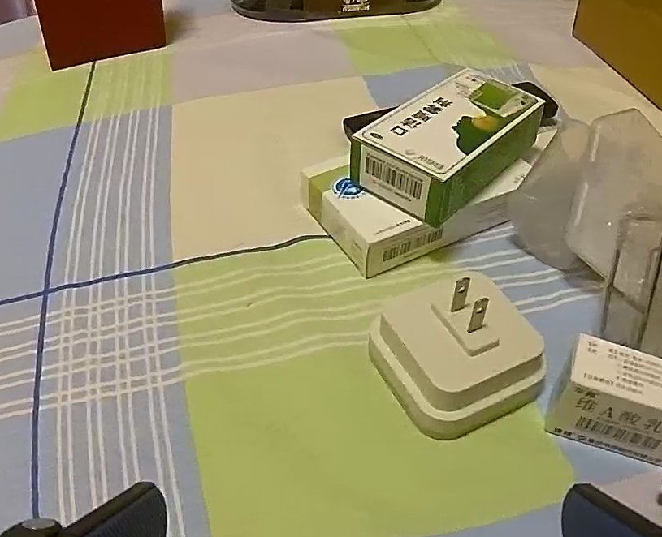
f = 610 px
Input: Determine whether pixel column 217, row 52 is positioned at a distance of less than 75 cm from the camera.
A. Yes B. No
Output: A.
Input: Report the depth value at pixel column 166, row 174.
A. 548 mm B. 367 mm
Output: B.
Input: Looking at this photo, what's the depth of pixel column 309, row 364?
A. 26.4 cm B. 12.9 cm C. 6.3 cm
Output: A.
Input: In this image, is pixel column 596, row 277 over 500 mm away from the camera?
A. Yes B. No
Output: B.
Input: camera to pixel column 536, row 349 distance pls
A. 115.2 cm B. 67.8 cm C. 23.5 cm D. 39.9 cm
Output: C.
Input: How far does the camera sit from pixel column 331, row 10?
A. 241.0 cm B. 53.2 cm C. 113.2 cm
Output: B.
